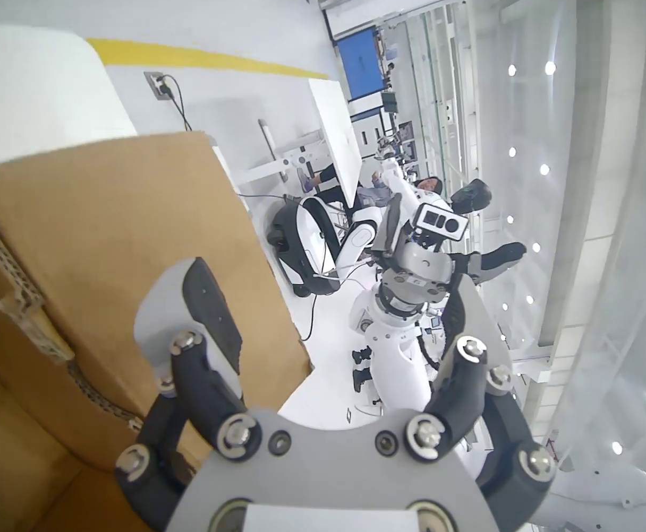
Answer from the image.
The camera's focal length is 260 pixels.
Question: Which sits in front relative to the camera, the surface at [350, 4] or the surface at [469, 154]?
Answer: surface at [350, 4]

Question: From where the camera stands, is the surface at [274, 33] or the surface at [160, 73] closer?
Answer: surface at [160, 73]

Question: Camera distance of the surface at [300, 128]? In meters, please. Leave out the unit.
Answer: 2.87

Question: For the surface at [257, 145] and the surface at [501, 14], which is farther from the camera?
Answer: surface at [501, 14]

